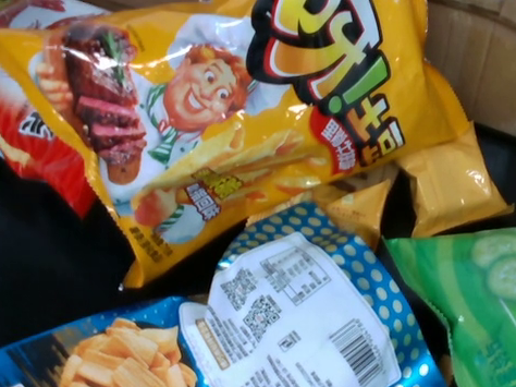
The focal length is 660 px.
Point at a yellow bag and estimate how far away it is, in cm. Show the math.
Pixel: (212, 110)
Edge pixels: (81, 154), (421, 48)
Size in the image = sqrt((421 - 81)**2 + (154 - 48)**2) = 356 px
Actual size ~ 20.1 cm
Distance from the camera = focal length * actual size / size in the image = 660 * 20.1 / 356 = 37.3 cm
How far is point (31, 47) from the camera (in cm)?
33.5
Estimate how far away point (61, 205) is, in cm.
45.1
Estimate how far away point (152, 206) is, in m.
0.36
